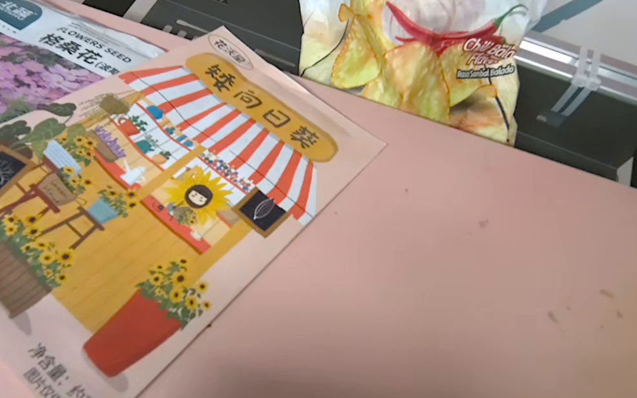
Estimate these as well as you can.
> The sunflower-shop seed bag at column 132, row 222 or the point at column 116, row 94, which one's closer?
the sunflower-shop seed bag at column 132, row 222
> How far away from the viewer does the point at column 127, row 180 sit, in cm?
16 cm
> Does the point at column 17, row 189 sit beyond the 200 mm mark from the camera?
no
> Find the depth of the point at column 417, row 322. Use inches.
6 in
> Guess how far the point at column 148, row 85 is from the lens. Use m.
0.20 m
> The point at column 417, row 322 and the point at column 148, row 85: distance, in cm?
15 cm
